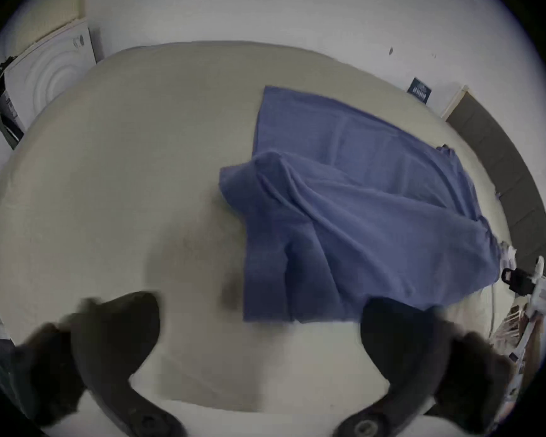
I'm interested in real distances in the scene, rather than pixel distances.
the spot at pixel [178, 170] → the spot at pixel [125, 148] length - 9.6 centimeters.
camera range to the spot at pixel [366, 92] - 39.7 centimeters.
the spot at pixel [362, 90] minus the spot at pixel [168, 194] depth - 24.7 centimeters.
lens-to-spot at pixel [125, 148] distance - 16.1 centimeters.
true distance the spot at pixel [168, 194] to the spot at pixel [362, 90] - 56.2 centimeters.
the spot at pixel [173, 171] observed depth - 15.9 centimeters.
